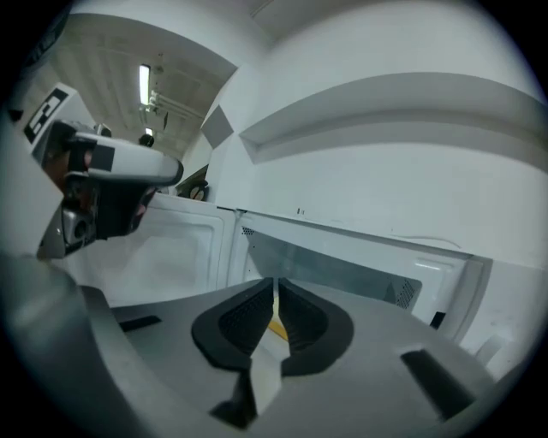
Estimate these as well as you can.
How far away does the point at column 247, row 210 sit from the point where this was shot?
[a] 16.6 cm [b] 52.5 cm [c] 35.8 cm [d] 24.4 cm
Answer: d
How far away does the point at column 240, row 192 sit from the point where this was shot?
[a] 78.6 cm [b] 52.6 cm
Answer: a
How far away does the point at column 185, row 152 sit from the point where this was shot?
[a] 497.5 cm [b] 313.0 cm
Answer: b
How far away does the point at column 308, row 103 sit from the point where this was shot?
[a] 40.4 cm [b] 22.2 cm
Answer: a
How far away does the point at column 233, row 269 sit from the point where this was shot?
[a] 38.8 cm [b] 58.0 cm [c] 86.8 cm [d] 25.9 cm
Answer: d
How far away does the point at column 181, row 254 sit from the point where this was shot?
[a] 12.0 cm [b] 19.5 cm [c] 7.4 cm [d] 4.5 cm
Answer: b
